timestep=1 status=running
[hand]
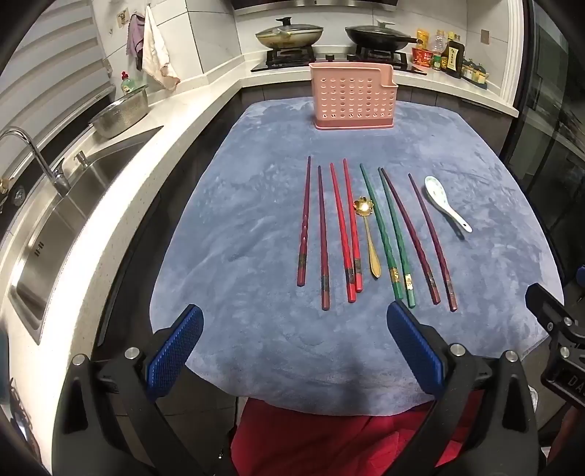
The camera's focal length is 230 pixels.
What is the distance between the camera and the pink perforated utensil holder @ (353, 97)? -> about 15.3 inches
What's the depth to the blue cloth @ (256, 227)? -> about 12.2 inches
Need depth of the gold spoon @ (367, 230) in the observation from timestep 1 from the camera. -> about 11.3 inches
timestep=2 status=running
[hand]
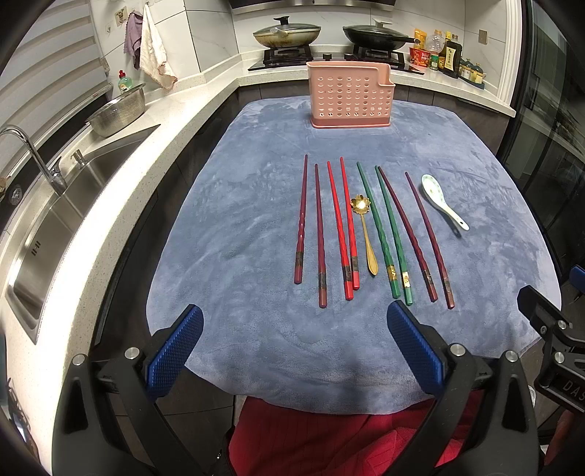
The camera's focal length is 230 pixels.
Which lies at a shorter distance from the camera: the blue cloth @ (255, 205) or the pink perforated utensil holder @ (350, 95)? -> the blue cloth
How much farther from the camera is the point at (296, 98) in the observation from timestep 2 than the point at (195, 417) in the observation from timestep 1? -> 6.3 inches
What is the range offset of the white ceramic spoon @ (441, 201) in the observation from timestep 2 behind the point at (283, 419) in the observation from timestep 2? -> about 4.1 inches
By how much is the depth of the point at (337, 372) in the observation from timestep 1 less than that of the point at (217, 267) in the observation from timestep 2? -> 3.3 inches
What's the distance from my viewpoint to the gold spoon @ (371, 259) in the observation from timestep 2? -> about 10.2 inches
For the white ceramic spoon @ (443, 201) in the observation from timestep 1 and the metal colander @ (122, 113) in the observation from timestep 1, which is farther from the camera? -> the metal colander
